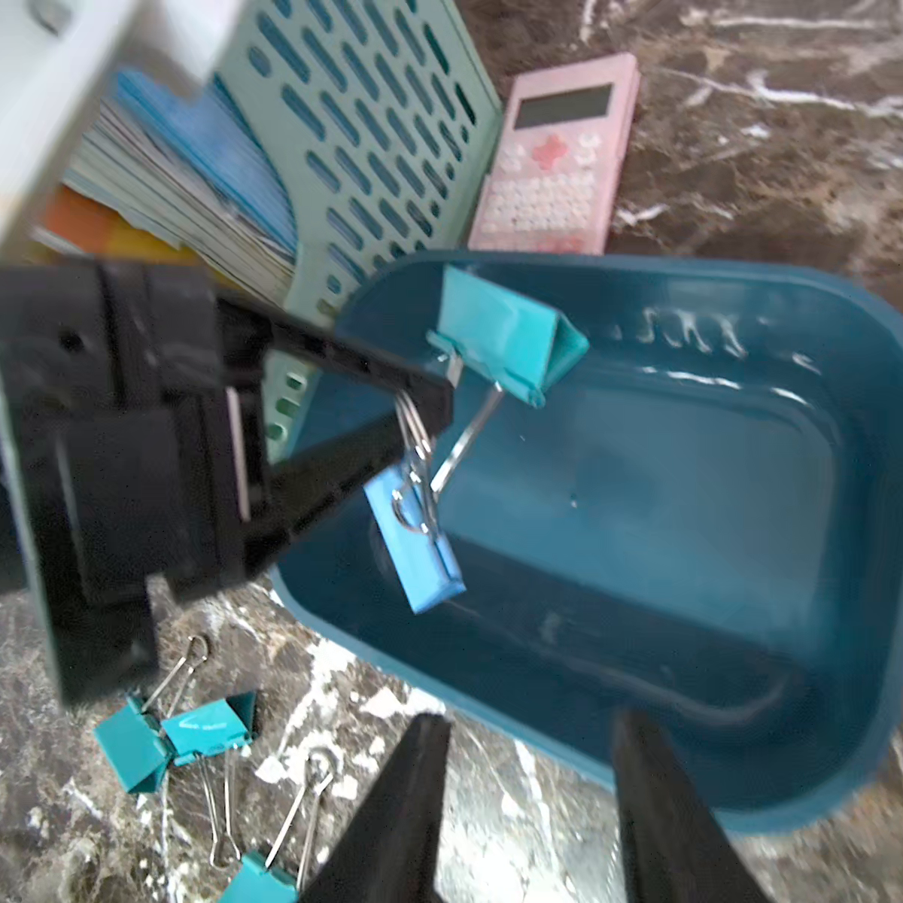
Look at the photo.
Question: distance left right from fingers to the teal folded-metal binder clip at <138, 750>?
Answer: Approximately 22.6 centimeters left.

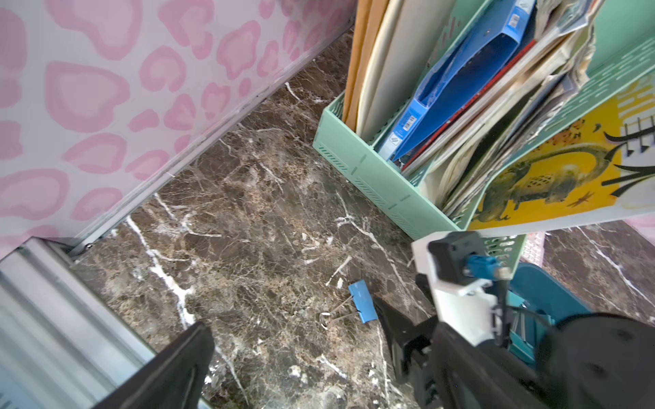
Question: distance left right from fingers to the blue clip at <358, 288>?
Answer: Approximately 5.4 centimeters right.

